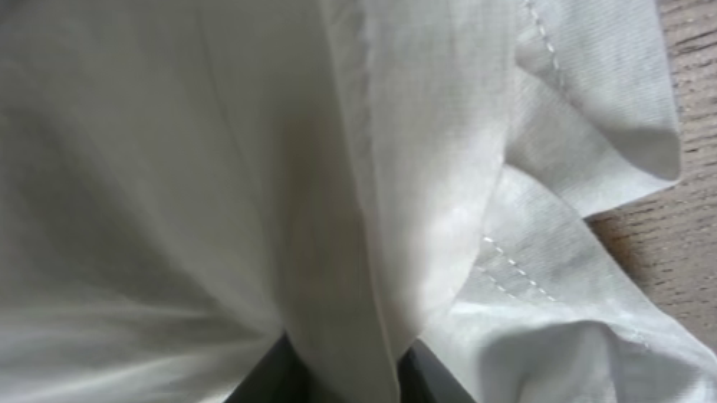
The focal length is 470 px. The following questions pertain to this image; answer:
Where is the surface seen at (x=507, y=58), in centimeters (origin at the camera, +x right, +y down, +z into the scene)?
(2.3, -2.2, 7.2)

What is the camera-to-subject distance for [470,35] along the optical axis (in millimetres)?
69

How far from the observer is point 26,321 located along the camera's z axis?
0.096m

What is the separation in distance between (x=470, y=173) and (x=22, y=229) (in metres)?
0.085

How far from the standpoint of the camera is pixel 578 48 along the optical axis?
0.071 metres

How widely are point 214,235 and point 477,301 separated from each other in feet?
0.177

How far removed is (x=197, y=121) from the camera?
0.251ft

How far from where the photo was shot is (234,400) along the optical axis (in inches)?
2.61

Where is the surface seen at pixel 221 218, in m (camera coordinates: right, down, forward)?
(-0.024, 0.003, 0.083)

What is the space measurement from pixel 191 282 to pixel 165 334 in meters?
0.016

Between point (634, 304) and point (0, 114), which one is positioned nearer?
point (0, 114)

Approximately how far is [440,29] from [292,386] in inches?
2.33

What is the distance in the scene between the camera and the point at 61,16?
2.74 inches

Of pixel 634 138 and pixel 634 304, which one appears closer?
pixel 634 138

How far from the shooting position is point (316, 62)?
69mm

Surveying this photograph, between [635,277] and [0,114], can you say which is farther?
[635,277]

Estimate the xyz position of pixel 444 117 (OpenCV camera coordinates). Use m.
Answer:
(0.014, -0.013, 0.074)

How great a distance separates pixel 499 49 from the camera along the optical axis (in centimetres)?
7.1

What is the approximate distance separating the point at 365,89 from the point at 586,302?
67 mm

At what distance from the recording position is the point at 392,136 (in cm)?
7.3
